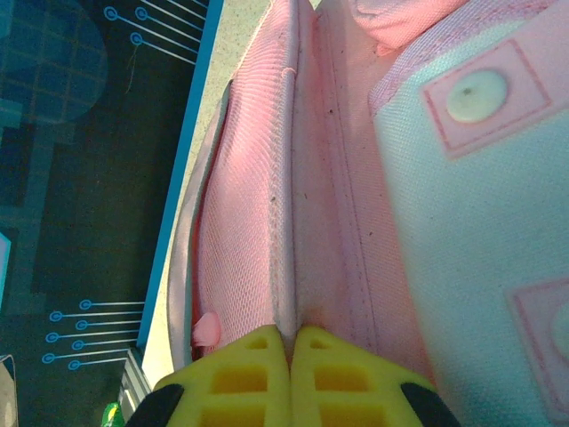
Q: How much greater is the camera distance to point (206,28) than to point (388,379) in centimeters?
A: 49.3 centimeters.
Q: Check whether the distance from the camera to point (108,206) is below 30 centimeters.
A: Nope.
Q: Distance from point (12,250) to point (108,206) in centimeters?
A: 14.0 centimeters.
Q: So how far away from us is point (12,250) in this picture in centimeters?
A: 49.2 centimeters.
